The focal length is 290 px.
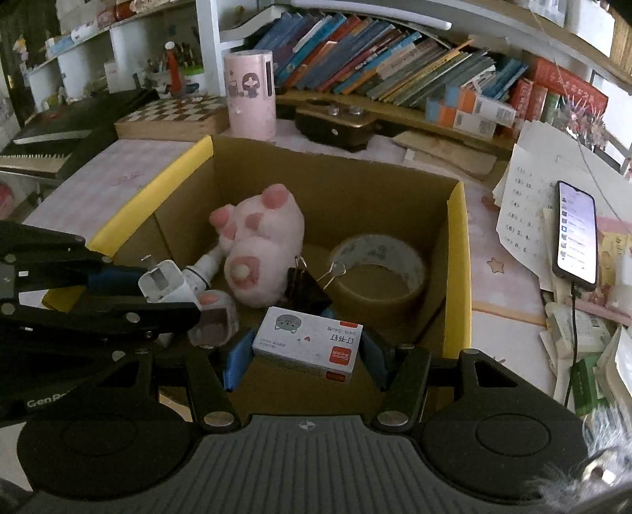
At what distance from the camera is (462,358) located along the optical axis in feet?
0.27

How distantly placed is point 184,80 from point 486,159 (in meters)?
0.72

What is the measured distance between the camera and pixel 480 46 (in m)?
0.38

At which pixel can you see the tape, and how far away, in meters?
(377, 269), 0.289 meters

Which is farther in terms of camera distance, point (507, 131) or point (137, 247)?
point (507, 131)

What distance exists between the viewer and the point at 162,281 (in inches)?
5.96

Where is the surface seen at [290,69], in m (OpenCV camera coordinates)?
(-0.031, -0.426, 0.554)

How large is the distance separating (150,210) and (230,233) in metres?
0.07

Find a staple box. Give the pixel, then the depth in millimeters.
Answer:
[306, 344], 137 millimeters

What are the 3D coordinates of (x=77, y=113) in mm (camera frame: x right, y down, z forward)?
(-722, -474, 642)

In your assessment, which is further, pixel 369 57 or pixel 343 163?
pixel 369 57

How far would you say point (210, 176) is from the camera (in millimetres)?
278

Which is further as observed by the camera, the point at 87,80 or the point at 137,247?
the point at 87,80

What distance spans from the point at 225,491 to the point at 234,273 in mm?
205

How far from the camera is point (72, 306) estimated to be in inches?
5.64

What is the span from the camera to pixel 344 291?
230mm

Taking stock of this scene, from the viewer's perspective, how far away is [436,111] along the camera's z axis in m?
0.48

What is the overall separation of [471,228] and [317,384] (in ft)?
0.92

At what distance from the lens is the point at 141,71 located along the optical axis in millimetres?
698
